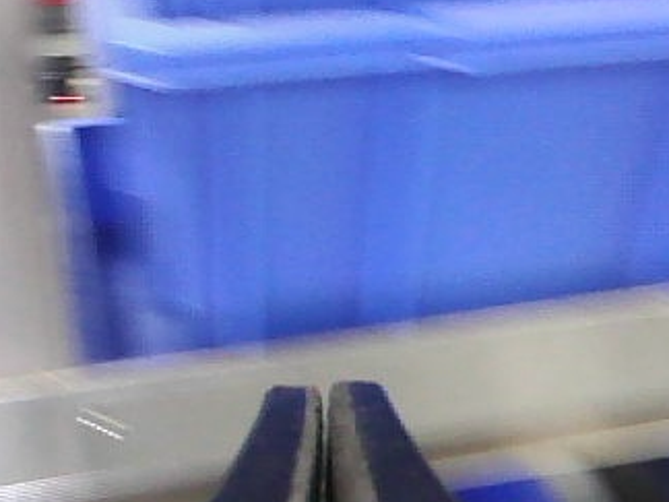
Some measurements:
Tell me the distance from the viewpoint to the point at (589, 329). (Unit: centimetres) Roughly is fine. 52 centimetres.
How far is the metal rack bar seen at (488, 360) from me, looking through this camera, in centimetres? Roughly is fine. 51 centimetres.
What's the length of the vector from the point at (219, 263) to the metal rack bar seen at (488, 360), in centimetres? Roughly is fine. 15 centimetres.
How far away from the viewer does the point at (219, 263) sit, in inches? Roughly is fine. 18 inches.
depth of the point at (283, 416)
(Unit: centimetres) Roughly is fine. 11 centimetres.
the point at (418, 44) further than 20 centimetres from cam Yes.
